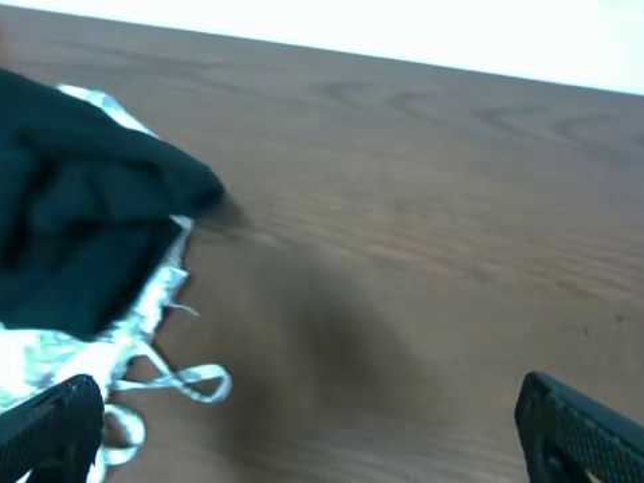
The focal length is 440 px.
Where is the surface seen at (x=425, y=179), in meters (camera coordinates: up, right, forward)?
(0.066, 0.109, 0.465)

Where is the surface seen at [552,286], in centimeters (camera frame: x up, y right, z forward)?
(-4.0, 20.5, 39.7)

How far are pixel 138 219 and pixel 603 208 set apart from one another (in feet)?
1.484

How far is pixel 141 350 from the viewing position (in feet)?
1.016

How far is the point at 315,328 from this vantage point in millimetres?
347

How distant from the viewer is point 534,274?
40.2 cm

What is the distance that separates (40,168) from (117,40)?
42.4 cm

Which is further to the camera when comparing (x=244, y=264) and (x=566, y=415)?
(x=244, y=264)

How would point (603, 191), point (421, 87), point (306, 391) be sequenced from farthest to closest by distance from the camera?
point (421, 87)
point (603, 191)
point (306, 391)

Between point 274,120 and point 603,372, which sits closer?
point 603,372

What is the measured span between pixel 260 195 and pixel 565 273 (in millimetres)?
293

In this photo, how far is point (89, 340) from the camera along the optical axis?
10.80 inches

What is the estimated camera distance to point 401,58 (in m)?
0.608

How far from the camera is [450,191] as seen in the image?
45.7 centimetres

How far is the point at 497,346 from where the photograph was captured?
0.355 metres

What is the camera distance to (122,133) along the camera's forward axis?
0.261m

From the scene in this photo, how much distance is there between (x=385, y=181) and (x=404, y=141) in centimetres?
7.2

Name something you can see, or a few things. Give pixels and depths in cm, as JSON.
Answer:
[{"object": "black garment", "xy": [18, 216], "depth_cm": 22.8}]
